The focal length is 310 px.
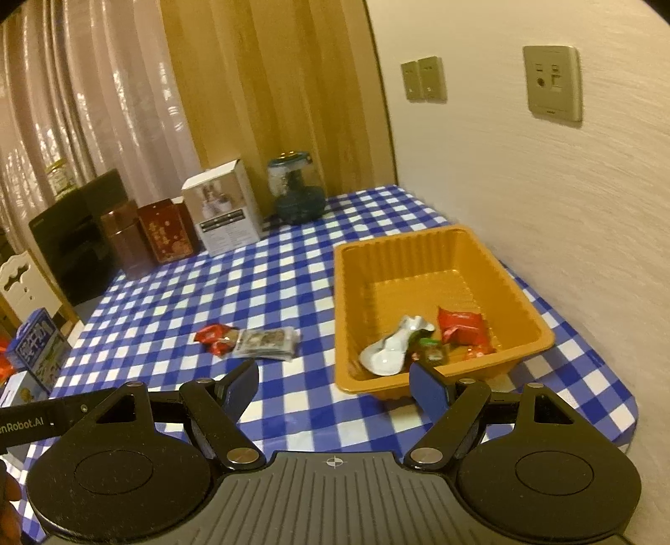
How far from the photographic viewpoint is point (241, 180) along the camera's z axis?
659 millimetres

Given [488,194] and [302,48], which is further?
[302,48]

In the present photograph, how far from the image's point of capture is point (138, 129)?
1272 mm

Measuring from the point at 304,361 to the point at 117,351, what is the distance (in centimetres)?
37.7

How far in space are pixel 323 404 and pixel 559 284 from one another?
335mm

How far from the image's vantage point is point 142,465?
0.05 m

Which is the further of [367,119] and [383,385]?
[367,119]

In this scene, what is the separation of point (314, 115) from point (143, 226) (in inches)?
20.08

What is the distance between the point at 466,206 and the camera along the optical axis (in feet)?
1.74

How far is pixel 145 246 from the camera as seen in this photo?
0.71m

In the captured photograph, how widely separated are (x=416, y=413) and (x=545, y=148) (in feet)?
1.12

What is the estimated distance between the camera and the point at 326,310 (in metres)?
0.47

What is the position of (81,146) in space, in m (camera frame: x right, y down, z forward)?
(-1.358, -0.776, 1.166)

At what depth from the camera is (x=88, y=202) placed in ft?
2.45

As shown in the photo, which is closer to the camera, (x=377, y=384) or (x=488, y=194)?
(x=377, y=384)

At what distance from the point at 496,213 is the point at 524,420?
461mm

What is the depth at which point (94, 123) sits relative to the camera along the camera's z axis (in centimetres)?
117.2

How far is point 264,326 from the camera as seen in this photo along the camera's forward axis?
1.523ft

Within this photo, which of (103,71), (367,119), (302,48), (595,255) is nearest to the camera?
(595,255)

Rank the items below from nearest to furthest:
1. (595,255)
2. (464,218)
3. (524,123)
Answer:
(595,255) → (524,123) → (464,218)

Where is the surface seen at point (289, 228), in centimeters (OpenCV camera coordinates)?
(-10.1, -14.6, 74.3)

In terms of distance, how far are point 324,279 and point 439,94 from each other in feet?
1.31

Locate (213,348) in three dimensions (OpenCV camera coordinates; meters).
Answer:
(-0.168, 0.085, 0.424)
